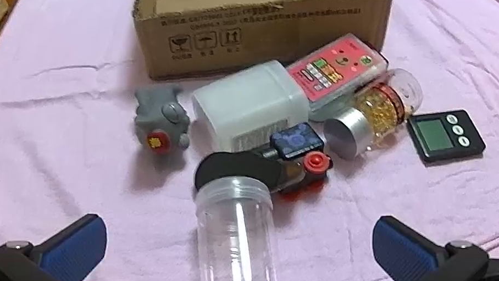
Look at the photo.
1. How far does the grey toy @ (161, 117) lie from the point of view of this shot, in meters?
about 0.306 m
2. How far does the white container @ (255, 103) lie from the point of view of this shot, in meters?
about 0.328 m
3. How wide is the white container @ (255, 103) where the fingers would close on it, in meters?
about 0.083 m
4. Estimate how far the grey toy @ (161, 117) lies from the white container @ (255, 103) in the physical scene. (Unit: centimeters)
about 7.6 cm
